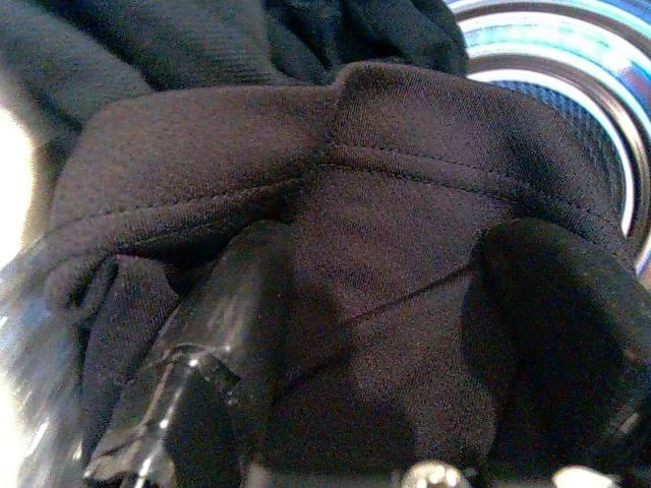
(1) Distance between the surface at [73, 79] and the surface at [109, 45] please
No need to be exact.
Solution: Estimated: 1 cm.
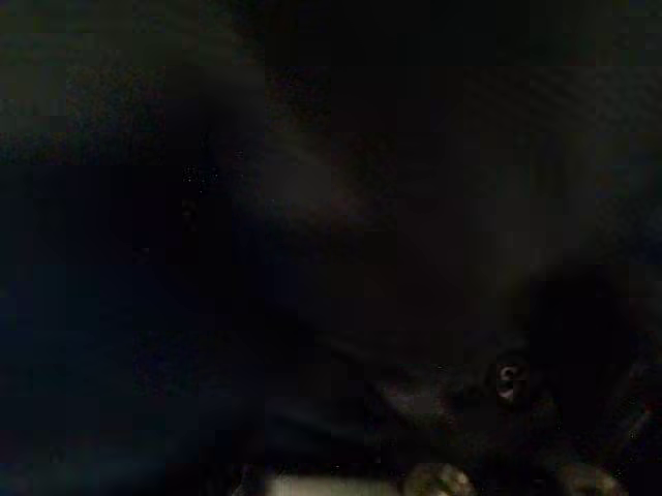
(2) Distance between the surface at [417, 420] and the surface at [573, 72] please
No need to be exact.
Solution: Estimated: 7 cm.
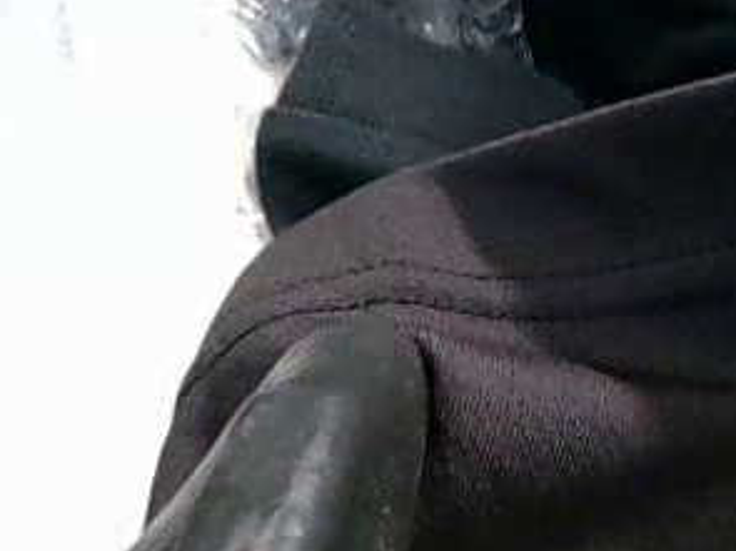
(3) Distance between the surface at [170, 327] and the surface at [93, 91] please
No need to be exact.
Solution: Estimated: 6 cm.
